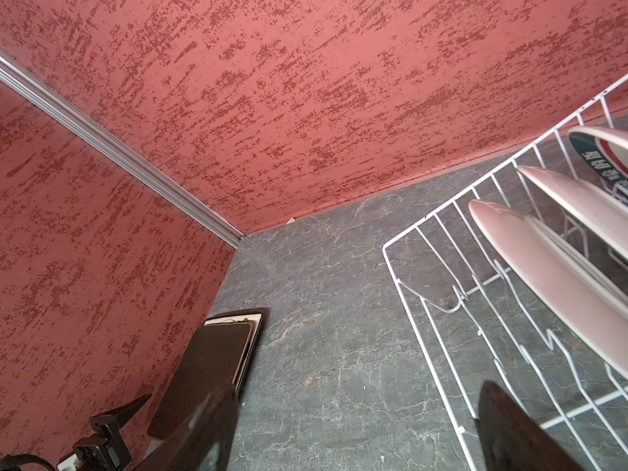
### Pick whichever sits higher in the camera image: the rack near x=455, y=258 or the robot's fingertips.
The rack near x=455, y=258.

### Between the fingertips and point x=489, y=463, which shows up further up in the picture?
The fingertips.

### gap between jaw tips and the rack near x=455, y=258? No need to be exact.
15 in.

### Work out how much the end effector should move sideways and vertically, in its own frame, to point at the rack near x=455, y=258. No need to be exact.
6 in to the right, 6 in down.

